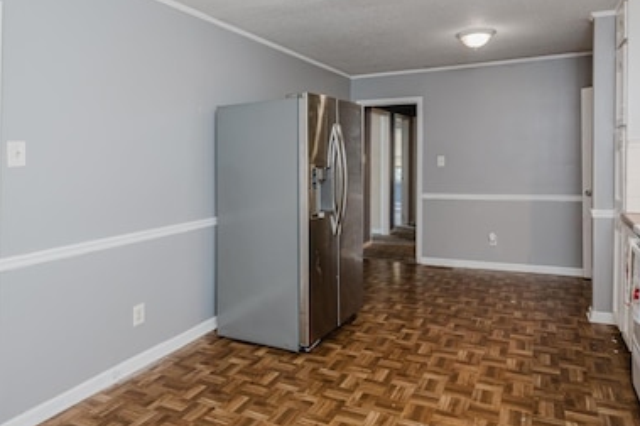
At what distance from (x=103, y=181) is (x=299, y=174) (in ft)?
3.70

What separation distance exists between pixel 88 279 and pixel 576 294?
12.7 feet

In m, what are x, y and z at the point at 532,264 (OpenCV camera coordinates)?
(2.33, 0.55, 4.92)

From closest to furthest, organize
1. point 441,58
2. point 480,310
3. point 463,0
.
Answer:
point 463,0 < point 480,310 < point 441,58

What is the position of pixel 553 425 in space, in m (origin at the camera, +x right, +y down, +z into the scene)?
(1.10, 0.98, 2.17)

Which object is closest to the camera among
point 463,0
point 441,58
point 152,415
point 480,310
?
point 152,415

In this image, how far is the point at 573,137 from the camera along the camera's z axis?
459 centimetres

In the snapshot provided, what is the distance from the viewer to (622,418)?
2.19 m

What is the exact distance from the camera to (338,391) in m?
2.58

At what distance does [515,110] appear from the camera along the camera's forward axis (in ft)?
15.8

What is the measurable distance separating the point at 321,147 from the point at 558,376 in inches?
78.0

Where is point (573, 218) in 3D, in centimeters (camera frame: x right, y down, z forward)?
(268, 5, 468)

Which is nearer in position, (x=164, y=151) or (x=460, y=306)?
(x=164, y=151)

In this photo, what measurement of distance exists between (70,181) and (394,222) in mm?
6379

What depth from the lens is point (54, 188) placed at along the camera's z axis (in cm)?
241

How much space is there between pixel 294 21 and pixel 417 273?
2967 millimetres

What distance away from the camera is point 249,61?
3.82 metres

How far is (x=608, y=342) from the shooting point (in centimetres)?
305

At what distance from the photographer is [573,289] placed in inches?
167

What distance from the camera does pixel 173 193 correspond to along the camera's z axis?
3.13m

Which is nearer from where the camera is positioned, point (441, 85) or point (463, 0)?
point (463, 0)

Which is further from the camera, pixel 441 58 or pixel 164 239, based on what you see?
pixel 441 58

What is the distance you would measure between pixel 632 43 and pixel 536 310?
2.14m
